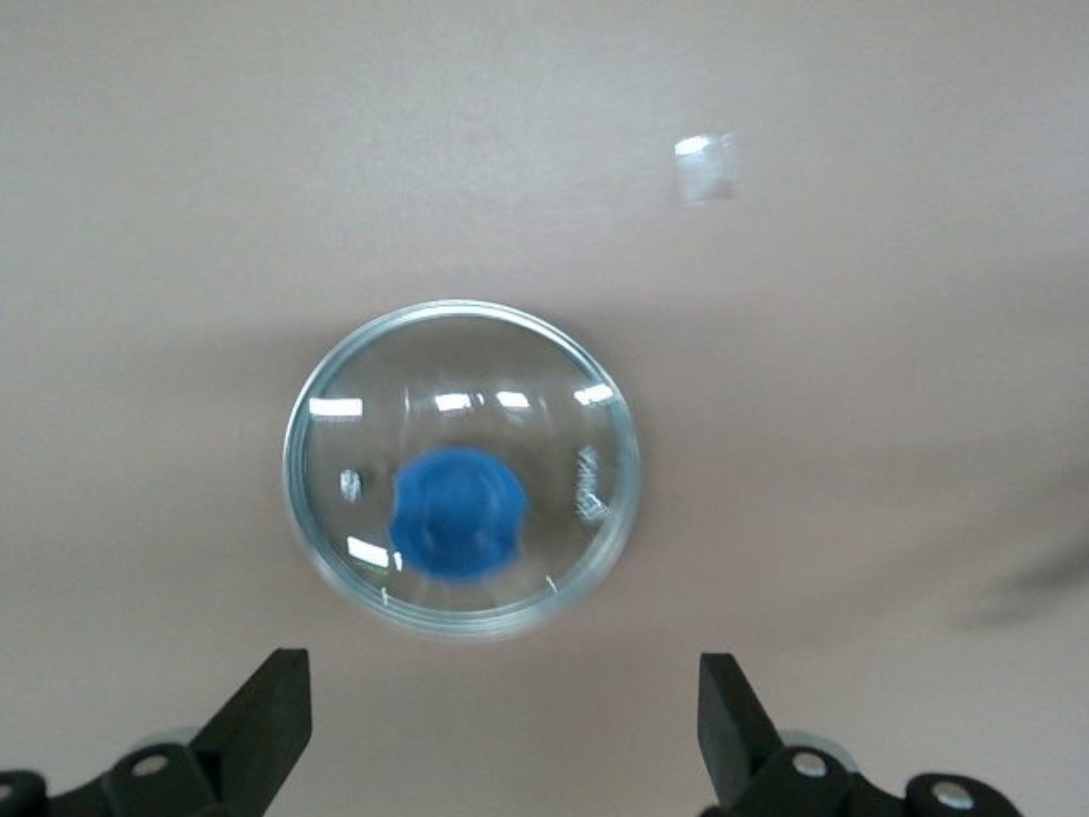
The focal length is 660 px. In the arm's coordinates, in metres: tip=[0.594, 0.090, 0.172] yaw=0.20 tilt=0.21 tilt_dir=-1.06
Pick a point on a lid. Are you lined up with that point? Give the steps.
Lid: at (463, 455)
Spot straight below the gripper: (506, 475)
Offset right in the image: about -0.018 m
Offset up in the image: about 0.011 m
Image right, in the arm's axes = (cos(yaw), sin(yaw)) = (cos(0.20), sin(0.20)) = (0.980, 0.199)
Image up, in the arm's axes = (-sin(yaw), cos(yaw)) = (-0.199, 0.980)
Move = offset right * image right + offset up * image up = -0.018 * (0.980, 0.199) + 0.011 * (-0.199, 0.980) = (-0.020, 0.007) m
Goal = tip + move = (0.594, 0.090) + (-0.020, 0.007) = (0.574, 0.097) m
Length of the move = sqrt((-0.020)^2 + 0.007^2) = 0.021 m
Lined up (within 0.02 m)? 0.021 >= 0.02, so no
